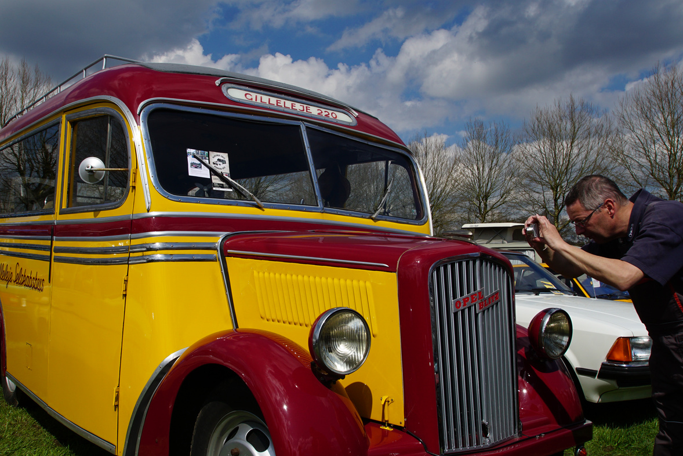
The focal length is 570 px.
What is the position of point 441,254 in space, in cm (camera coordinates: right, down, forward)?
(41, 11, 240)

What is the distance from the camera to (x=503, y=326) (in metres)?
2.64

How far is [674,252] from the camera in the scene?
2.45m

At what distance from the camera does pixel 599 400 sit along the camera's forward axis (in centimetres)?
478

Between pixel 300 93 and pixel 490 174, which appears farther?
pixel 490 174

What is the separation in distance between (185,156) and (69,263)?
1.08m

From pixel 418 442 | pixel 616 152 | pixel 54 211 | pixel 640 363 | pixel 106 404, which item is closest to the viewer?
pixel 418 442

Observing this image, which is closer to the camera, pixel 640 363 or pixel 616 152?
pixel 640 363

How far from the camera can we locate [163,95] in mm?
3089

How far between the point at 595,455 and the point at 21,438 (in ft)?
13.6

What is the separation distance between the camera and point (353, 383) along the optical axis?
258 centimetres

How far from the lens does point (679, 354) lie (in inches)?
100

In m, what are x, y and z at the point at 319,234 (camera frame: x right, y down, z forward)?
(-0.12, 0.03, 3.18)

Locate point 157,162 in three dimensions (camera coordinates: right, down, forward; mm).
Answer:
(-970, -346, 2986)

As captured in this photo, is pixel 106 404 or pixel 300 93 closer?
pixel 106 404

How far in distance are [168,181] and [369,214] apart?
1.33 m

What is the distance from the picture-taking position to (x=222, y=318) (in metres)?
2.93

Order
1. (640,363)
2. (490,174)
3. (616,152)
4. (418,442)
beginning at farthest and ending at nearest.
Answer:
(490,174) → (616,152) → (640,363) → (418,442)

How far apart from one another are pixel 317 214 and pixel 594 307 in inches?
130

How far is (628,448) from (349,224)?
2809mm

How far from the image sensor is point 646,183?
75.1 feet

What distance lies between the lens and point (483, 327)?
2541mm

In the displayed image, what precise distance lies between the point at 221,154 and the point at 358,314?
54.6 inches
